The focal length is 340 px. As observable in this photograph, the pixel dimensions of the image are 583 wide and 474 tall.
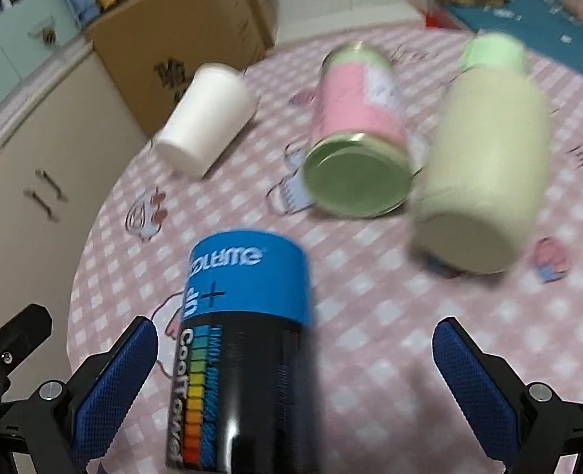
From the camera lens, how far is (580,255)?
0.15m

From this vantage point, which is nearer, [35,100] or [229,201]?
[229,201]

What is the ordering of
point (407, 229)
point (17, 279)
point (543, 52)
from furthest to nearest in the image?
point (543, 52), point (17, 279), point (407, 229)

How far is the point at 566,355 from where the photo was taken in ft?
0.42

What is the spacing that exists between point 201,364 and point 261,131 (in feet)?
0.81

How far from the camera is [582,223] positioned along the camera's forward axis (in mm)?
164

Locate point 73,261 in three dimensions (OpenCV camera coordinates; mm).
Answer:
(-576, 71, 773)

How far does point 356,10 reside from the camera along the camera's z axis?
132.0 cm

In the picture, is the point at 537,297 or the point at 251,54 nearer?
the point at 537,297

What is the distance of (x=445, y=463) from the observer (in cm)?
12.2

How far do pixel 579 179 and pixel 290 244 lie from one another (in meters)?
0.22

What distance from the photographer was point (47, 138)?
70.1 cm

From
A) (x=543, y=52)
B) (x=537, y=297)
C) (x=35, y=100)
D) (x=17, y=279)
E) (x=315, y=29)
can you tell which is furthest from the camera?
(x=315, y=29)

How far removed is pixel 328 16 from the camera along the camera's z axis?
1.34 metres

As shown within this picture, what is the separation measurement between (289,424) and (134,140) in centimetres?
118.6

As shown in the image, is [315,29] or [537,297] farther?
[315,29]

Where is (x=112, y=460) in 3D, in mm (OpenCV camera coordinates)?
(-112, 142, 159)

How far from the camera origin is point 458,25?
1007 millimetres

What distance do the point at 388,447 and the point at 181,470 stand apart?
9.4 cm

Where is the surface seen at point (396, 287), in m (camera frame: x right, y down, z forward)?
(0.059, 0.029, 0.186)

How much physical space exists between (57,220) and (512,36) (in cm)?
148.5

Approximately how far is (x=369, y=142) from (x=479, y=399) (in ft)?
0.45

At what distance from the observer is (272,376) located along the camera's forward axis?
119 mm
